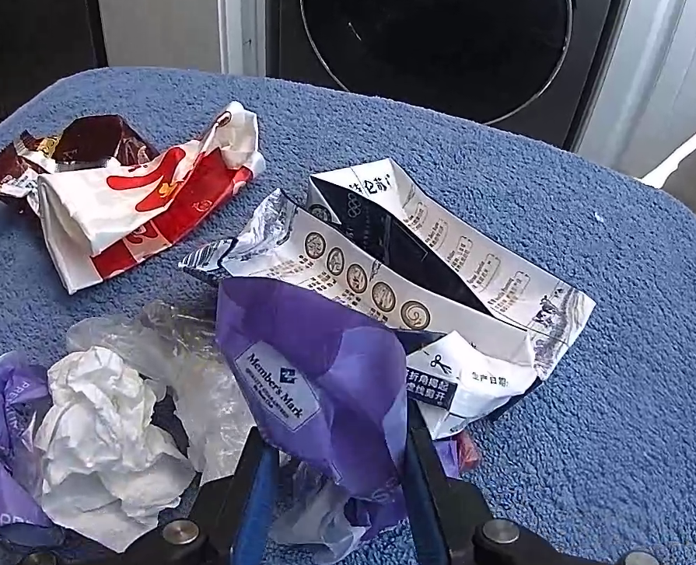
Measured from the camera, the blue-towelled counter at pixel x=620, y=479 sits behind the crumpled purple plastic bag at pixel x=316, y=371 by 6 centimetres.
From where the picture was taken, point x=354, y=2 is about 75 centimetres away.
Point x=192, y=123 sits 31 centimetres from the camera.
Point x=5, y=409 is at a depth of 13 centimetres.
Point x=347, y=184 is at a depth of 21 centimetres.
